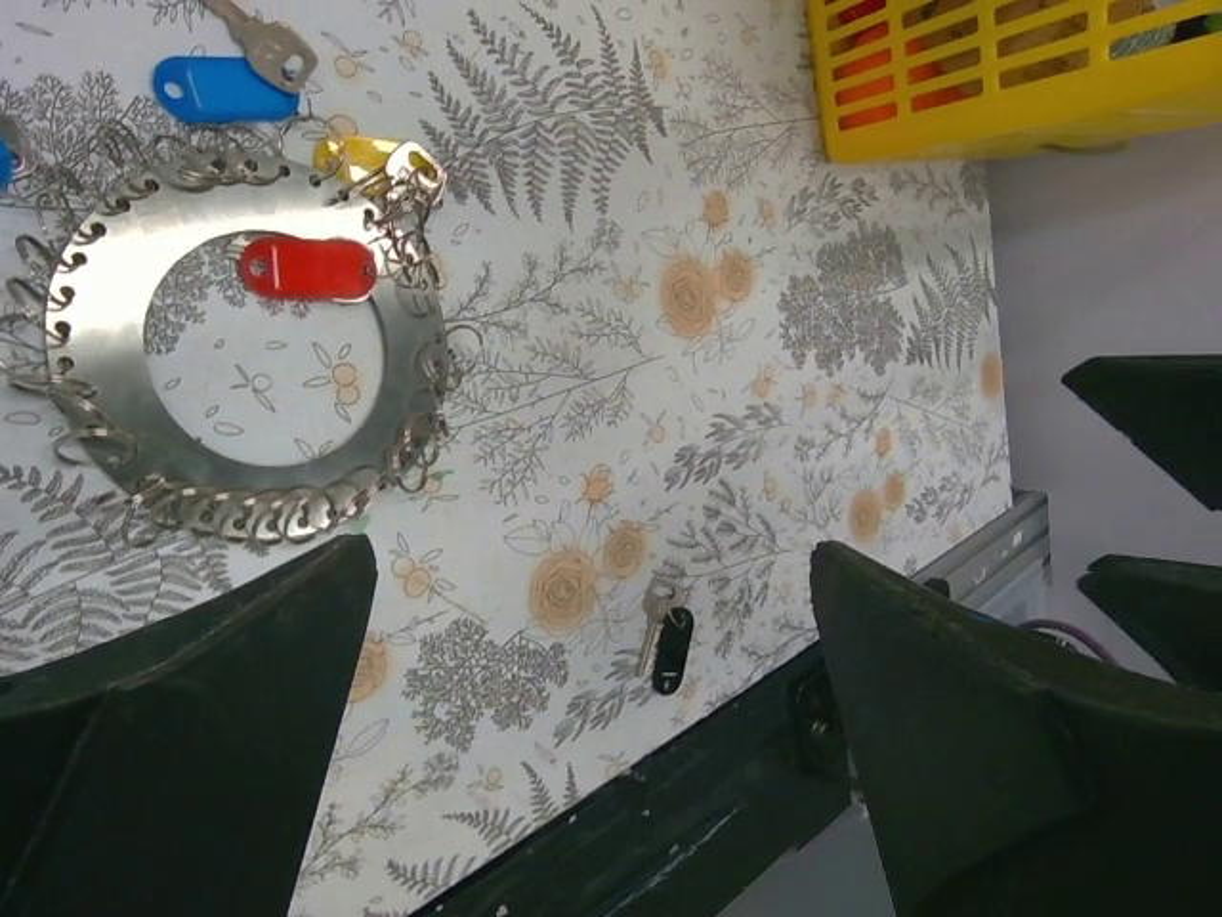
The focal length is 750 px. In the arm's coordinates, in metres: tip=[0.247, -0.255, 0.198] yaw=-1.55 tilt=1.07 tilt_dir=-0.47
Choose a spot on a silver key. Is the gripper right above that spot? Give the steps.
Silver key: pixel (277, 52)
Going straight down, the gripper lands at: (292, 512)
Error right in the image: about -0.009 m
Error up in the image: about 0.170 m
Image right, in the arm's axes = (cos(yaw), sin(yaw)) = (cos(-1.55), sin(-1.55)) = (0.021, -1.000)
Image up, in the arm's axes = (-sin(yaw), cos(yaw)) = (1.000, 0.021)
Move = error right * image right + error up * image up = -0.009 * (0.021, -1.000) + 0.170 * (1.000, 0.021) = (0.170, 0.013) m
New position = tip + move = (0.247, -0.255) + (0.170, 0.013) = (0.417, -0.242) m
Distance to move = sqrt(0.170^2 + 0.013^2) = 0.170 m
Lined up (within 0.02 m)? 0.170 >= 0.02, so no
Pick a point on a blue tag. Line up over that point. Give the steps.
Blue tag: pixel (201, 90)
Going straight down, the gripper lands at: (292, 512)
Error right in the image: about -0.035 m
Error up in the image: about 0.148 m
Image right, in the arm's axes = (cos(yaw), sin(yaw)) = (cos(-1.55), sin(-1.55)) = (0.021, -1.000)
Image up, in the arm's axes = (-sin(yaw), cos(yaw)) = (1.000, 0.021)
Move = error right * image right + error up * image up = -0.035 * (0.021, -1.000) + 0.148 * (1.000, 0.021) = (0.147, 0.038) m
New position = tip + move = (0.247, -0.255) + (0.147, 0.038) = (0.394, -0.217) m
Distance to move = sqrt(0.147^2 + 0.038^2) = 0.152 m
Already lined up (within 0.02 m)? 0.152 >= 0.02, so no
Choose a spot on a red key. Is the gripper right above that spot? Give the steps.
Red key: pixel (277, 266)
Going straight down, the gripper lands at: (292, 512)
Error right in the image: about -0.008 m
Error up in the image: about 0.091 m
Image right, in the arm's axes = (cos(yaw), sin(yaw)) = (cos(-1.55), sin(-1.55)) = (0.021, -1.000)
Image up, in the arm's axes = (-sin(yaw), cos(yaw)) = (1.000, 0.021)
Move = error right * image right + error up * image up = -0.008 * (0.021, -1.000) + 0.091 * (1.000, 0.021) = (0.091, 0.010) m
New position = tip + move = (0.247, -0.255) + (0.091, 0.010) = (0.338, -0.245) m
Distance to move = sqrt(0.091^2 + 0.010^2) = 0.092 m
Lined up (within 0.02 m)? 0.092 >= 0.02, so no
